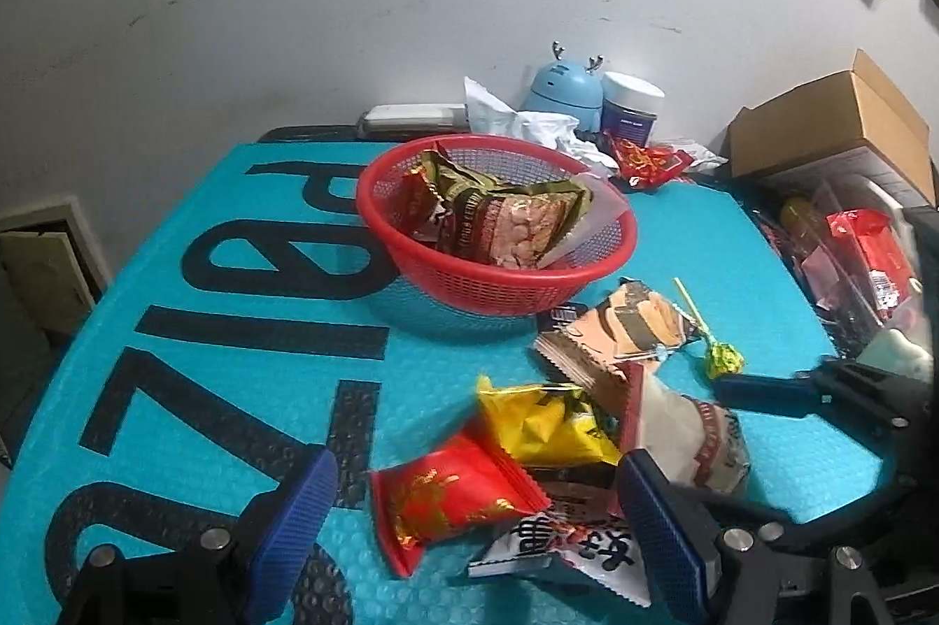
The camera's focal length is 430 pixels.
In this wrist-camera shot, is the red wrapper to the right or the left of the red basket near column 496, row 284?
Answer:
Right
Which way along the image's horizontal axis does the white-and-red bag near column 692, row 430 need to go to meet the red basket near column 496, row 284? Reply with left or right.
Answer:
Left
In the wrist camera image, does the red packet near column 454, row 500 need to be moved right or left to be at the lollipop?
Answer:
Right
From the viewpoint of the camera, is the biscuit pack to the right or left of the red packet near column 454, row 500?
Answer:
Right
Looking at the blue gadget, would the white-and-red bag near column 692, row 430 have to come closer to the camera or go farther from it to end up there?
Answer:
Farther
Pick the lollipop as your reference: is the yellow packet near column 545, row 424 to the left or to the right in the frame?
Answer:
Left
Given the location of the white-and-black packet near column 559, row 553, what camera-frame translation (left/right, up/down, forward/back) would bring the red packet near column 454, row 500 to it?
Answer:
3.9 centimetres to the right, 2.3 centimetres down, 0.1 centimetres back
